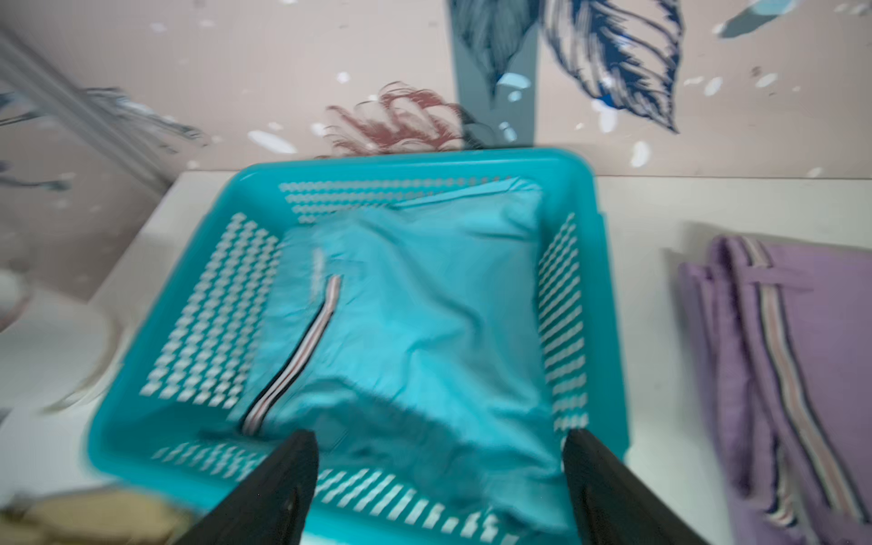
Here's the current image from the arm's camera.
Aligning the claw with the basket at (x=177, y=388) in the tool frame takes 209 mm left and 101 mm down.
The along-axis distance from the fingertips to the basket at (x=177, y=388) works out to 115 mm.
